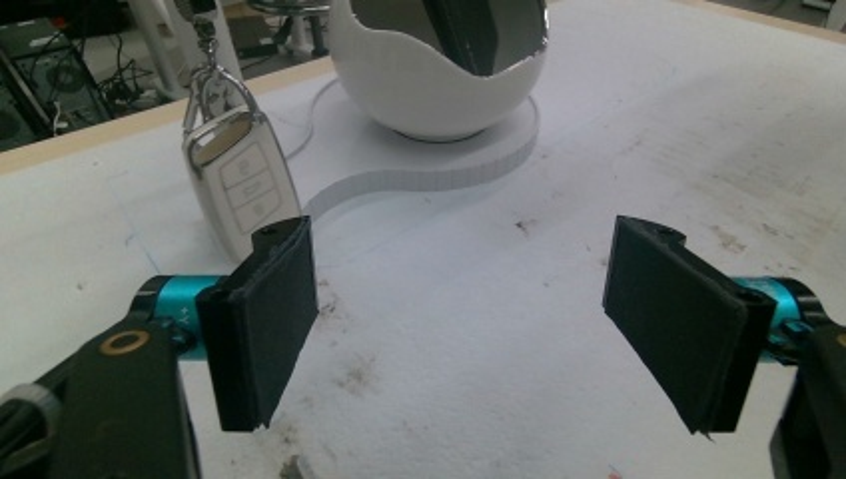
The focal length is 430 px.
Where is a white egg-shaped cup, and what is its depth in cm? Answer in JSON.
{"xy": [422, 94], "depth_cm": 23.5}
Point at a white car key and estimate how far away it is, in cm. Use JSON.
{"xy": [242, 182], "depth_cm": 20.7}
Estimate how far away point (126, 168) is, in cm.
28.5
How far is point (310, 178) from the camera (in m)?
0.259
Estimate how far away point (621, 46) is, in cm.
44.8
